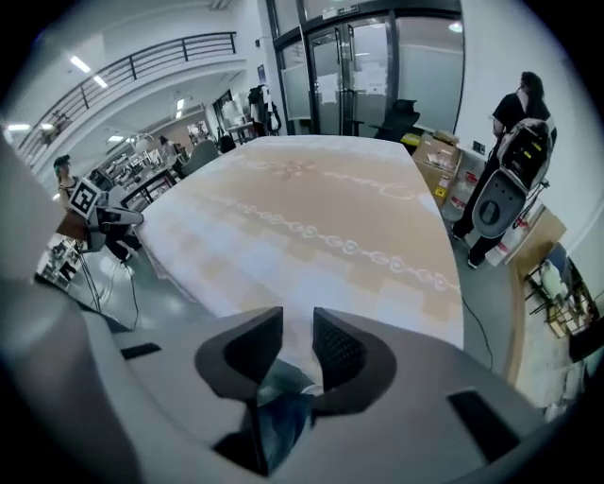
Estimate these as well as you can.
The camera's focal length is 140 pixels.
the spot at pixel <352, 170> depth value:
30.4 cm
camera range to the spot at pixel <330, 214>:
21.3 cm
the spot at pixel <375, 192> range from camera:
24.1 cm
